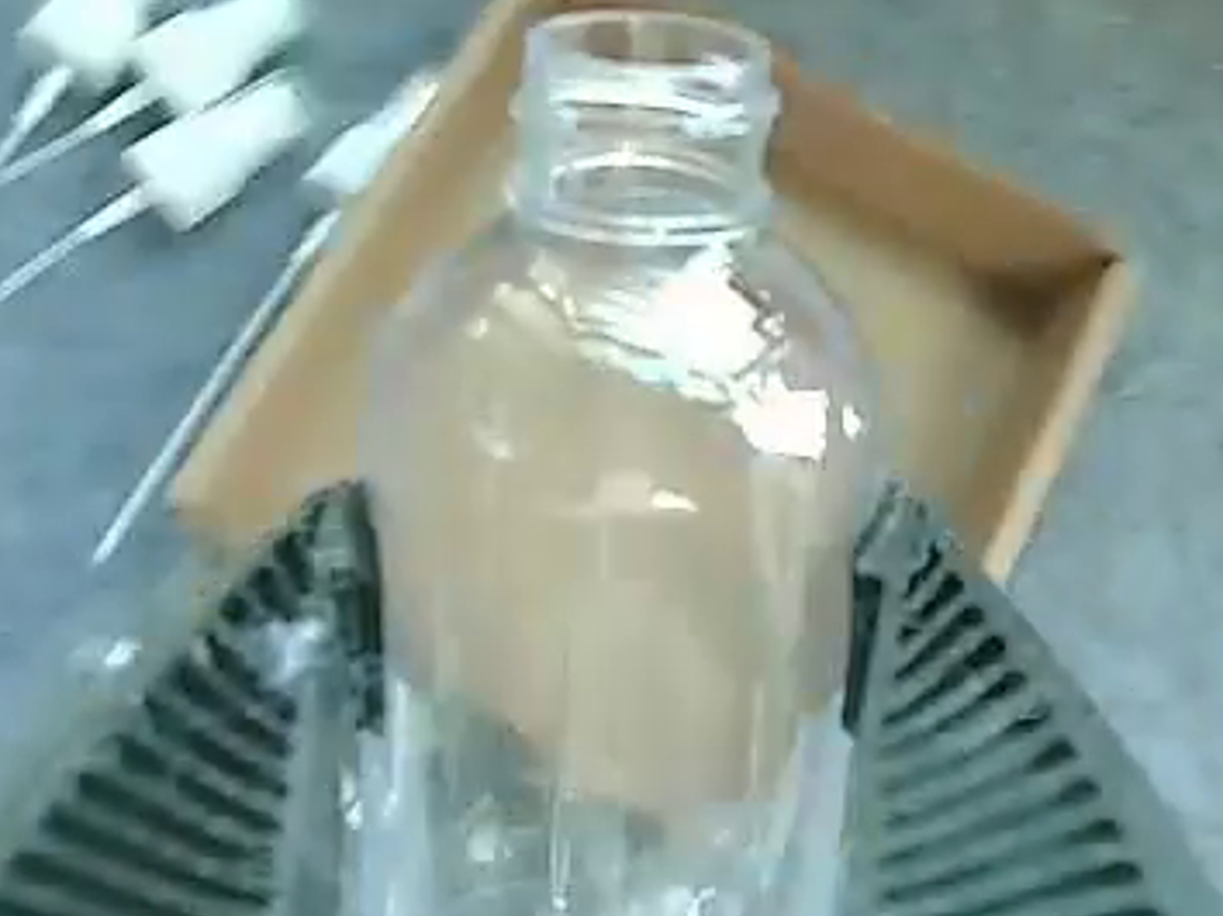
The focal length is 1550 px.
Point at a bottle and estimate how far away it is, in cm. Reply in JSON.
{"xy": [620, 464], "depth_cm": 10.7}
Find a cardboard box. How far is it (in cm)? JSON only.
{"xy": [989, 302], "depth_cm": 37.9}
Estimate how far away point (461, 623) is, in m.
0.113
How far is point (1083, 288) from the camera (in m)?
0.357
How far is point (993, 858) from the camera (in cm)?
8.8
